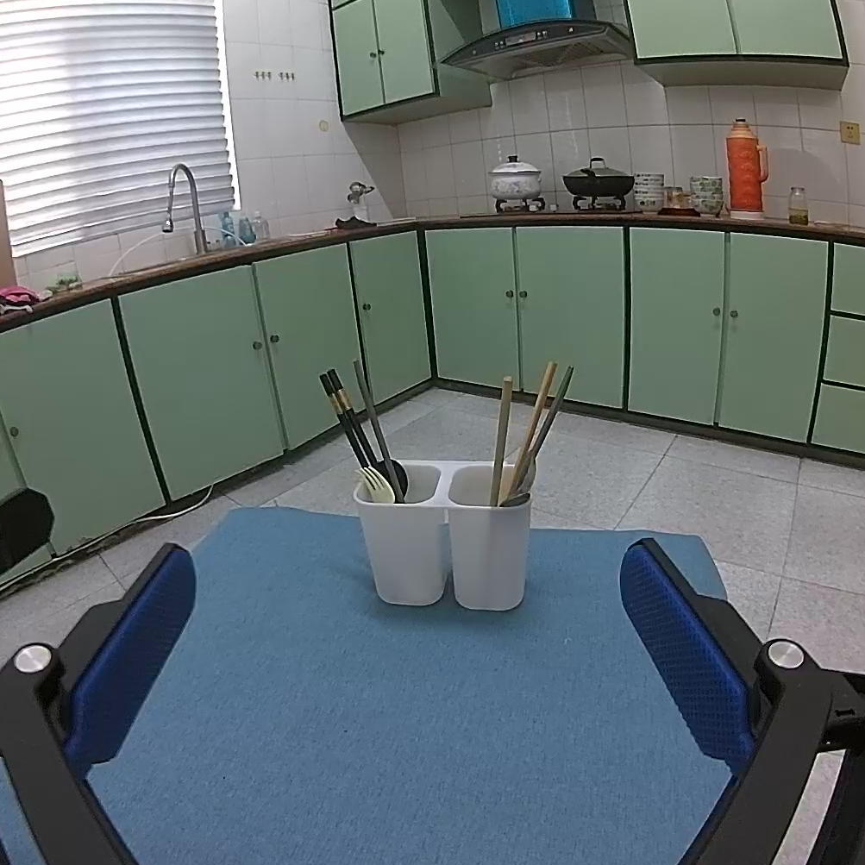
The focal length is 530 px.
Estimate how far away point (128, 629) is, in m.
0.082
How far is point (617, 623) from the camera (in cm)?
41.7
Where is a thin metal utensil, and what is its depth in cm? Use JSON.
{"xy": [390, 469], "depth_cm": 48.2}
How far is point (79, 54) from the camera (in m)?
1.463
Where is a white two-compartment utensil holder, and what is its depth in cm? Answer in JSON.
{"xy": [448, 512], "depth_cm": 42.6}
